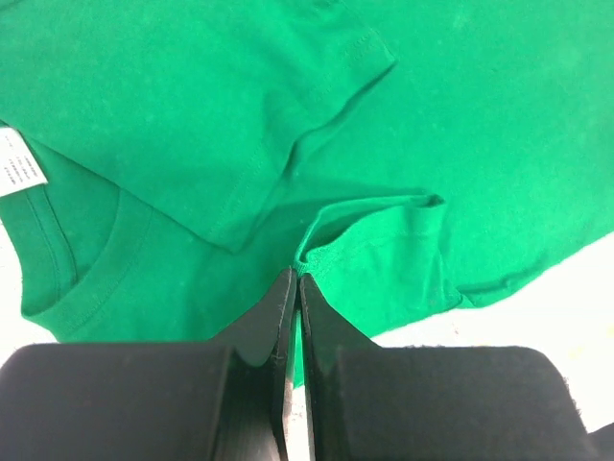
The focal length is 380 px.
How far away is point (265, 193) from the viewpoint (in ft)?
0.746

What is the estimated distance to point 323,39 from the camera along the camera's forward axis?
0.208 metres

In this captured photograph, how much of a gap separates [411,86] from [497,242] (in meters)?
0.140

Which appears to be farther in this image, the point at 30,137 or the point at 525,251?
the point at 525,251

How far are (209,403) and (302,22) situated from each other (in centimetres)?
22.0

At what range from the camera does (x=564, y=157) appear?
29.0 cm

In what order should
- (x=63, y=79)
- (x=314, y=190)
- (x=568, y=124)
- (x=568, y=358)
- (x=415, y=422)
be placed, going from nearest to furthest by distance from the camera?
(x=415, y=422)
(x=63, y=79)
(x=314, y=190)
(x=568, y=124)
(x=568, y=358)

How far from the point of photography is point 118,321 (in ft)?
0.726

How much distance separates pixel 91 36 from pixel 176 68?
1.62 inches

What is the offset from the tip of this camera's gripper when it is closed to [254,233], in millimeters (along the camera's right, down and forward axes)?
(-26, -18, 84)

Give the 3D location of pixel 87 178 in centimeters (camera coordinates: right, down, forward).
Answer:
(-11.4, -3.0, 20.1)

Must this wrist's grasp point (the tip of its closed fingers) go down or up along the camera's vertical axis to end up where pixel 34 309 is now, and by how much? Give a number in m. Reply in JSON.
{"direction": "down", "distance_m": 0.024}

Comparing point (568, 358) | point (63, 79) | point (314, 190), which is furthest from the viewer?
point (568, 358)

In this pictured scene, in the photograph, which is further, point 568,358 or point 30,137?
point 568,358

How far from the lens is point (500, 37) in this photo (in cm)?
25.0

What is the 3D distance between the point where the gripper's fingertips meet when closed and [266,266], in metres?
0.096

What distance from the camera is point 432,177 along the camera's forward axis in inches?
10.29

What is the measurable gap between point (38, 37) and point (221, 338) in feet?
0.604

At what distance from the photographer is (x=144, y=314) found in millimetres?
226

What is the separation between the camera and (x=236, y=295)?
242 mm

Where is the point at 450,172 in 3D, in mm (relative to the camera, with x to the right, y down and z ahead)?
(107, -43, 265)

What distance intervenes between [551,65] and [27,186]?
1.122 ft

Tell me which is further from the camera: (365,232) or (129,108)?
(365,232)

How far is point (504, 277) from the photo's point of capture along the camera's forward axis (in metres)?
0.302

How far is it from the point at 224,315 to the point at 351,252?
9.3cm

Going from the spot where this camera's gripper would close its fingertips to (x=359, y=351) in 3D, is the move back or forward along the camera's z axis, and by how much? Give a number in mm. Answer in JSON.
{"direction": "back", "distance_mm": 117}

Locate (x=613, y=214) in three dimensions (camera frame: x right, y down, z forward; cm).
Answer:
(27.0, -1.7, 31.9)
